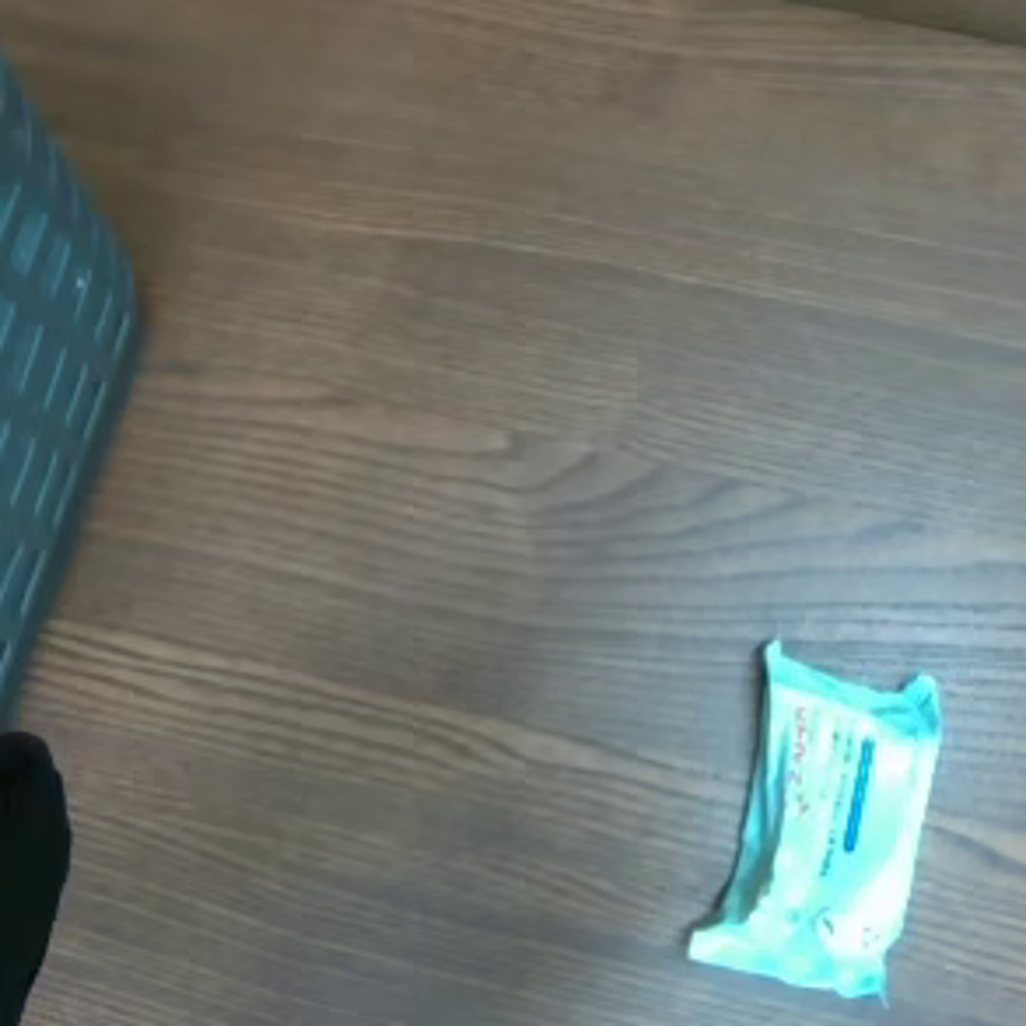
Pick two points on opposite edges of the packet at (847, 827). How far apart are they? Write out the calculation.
Physical size ≈ 6.5 cm
Opposite edges: (752, 804), (915, 844)
Size in pixels = √((915 − 752)² + (844 − 804)²) = 168 px
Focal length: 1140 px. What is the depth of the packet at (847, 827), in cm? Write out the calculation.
Distance = focal length × physical size ÷ size in pixels = 1140 × 6.5 ÷ 168 = 44.1 cm
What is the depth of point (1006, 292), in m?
0.538
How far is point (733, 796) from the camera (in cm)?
47.0
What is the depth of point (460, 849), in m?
0.463
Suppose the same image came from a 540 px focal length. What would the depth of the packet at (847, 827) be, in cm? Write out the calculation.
Distance = focal length × physical size ÷ size in pixels = 540 × 6.5 ÷ 168 = 20.9 cm
